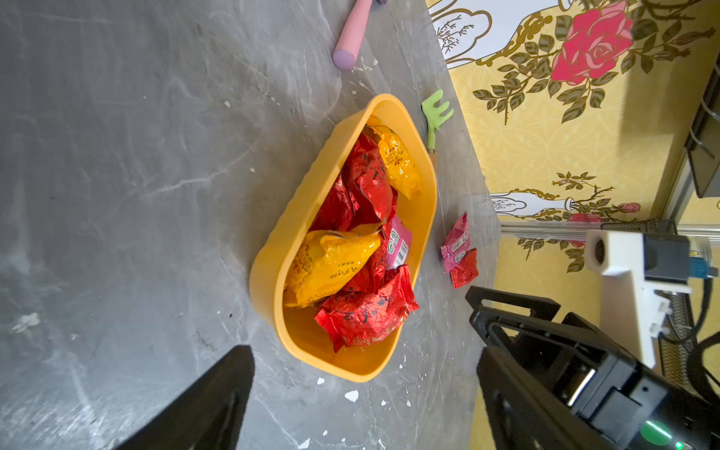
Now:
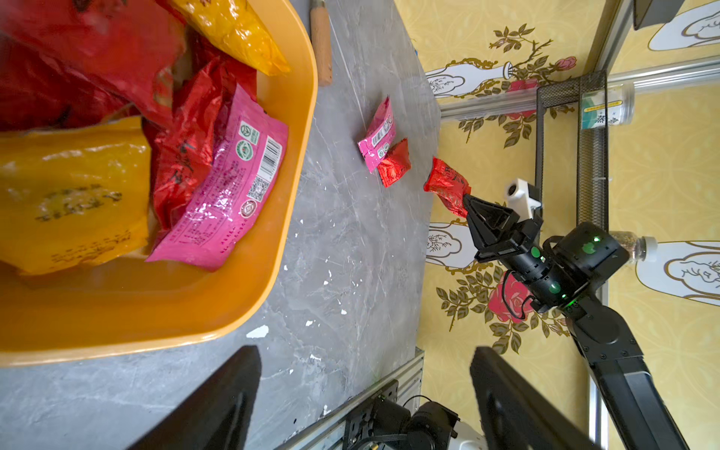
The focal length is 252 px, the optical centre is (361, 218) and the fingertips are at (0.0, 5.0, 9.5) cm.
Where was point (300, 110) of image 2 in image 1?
[422, 224]
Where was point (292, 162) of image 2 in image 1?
[413, 260]
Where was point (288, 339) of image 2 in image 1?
[367, 413]
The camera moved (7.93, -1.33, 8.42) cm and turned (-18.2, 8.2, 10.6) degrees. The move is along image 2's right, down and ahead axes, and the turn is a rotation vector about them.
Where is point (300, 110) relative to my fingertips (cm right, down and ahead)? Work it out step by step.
In image 1: (422, 224)
Lens distortion: small
Without the rotation = (422, 224) rotated by (18.2, -8.2, -10.6) degrees = (379, 134)
Shift in x = 379 − 300 = 79 px
Pixels from centre = 379 − 361 = 18 px
Depth = (focal length × move right − pixels from centre × move ahead) ÷ shift = (252 × 7.93 − 18 × 8.42) ÷ 79 = (1998.36 − 151.56) ÷ 79 = 1846.8 ÷ 79 = 23.4 cm
Right of the camera ≈ -5.7 cm
Down from the camera ≈ -9.4 cm
From the fingertips = (right, down, depth) − fingertips = (-5.7, -9.4, 23.4) − (0.0, 5.0, 9.5) = (-5.7, -14.4, 13.9) cm
Between the fingers? no
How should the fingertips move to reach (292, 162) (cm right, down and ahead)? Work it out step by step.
In image 1: (413, 260)
Lens distortion: small
Without the rotation = (413, 260) rotated by (18.2, -8.2, -10.6) degrees = (376, 173)
Shift in x = 376 − 292 = 84 px
Pixels from centre = 376 − 361 = 15 px
Depth = (focal length × move right − pixels from centre × move ahead) ÷ shift = (252 × 7.93 − 15 × 8.42) ÷ 84 = (1998.36 − 126.3) ÷ 84 = 1872.06 ÷ 84 = 22.3 cm
Right of the camera ≈ -6.1 cm
Down from the camera ≈ -4.6 cm
From the fingertips = (right, down, depth) − fingertips = (-6.1, -4.6, 22.3) − (0.0, 5.0, 9.5) = (-6.1, -9.6, 12.8) cm
Between the fingers? no
